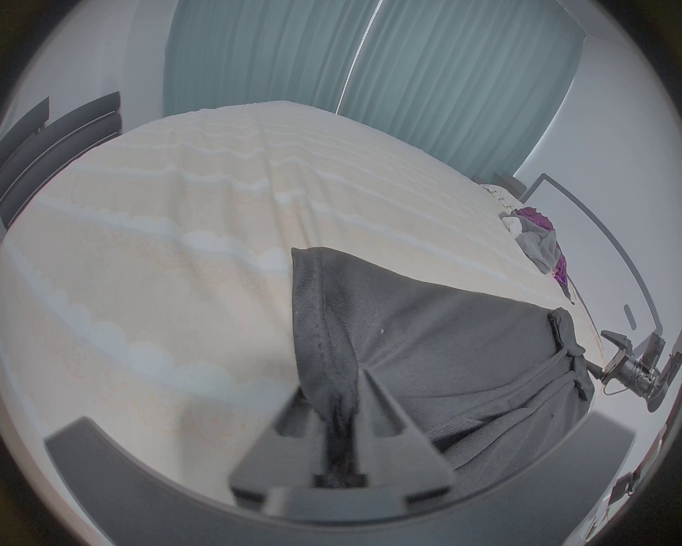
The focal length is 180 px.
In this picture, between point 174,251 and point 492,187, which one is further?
point 492,187

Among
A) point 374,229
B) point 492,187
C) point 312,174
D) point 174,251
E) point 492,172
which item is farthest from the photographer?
point 492,172

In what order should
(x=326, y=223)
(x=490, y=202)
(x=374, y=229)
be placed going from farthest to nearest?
1. (x=490, y=202)
2. (x=374, y=229)
3. (x=326, y=223)

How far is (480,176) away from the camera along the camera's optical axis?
1.356 metres

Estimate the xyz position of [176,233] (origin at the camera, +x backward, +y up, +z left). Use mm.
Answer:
(-91, 26, 104)

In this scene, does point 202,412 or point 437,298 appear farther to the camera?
point 437,298

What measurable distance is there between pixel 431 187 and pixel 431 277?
0.313 m

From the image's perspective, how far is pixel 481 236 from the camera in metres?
0.295

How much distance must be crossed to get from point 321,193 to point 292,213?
0.175 ft

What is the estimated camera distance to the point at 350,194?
197 mm

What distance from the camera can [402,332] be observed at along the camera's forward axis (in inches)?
5.11

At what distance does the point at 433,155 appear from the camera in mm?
1262

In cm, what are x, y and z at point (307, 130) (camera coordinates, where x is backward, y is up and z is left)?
(-35.7, 33.2, 7.7)

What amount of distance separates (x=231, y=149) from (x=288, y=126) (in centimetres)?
24.3

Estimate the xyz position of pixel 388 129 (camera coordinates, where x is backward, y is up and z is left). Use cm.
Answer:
(-115.5, 108.9, -35.8)

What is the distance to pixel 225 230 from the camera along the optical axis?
4.24 inches

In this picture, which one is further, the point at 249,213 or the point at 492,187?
the point at 492,187

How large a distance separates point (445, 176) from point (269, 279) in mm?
759

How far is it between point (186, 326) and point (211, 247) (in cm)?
5.0

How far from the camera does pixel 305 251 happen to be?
12.5 cm

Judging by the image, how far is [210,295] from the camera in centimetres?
8.2

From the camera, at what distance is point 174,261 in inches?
3.17

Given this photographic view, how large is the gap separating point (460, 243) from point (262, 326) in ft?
0.861
